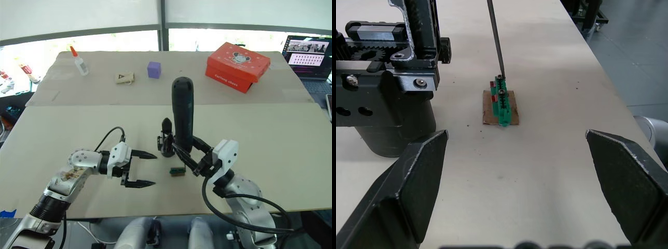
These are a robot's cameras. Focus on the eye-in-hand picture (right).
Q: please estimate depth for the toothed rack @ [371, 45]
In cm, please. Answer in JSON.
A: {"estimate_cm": 10.9}
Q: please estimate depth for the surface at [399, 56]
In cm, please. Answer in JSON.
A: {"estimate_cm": 9.5}
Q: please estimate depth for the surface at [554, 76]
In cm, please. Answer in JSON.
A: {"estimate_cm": 20.6}
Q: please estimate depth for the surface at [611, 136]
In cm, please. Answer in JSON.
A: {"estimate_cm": 8.6}
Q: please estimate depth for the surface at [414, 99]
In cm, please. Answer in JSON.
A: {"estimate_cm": 10.9}
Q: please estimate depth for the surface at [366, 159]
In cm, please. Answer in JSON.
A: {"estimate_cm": 13.3}
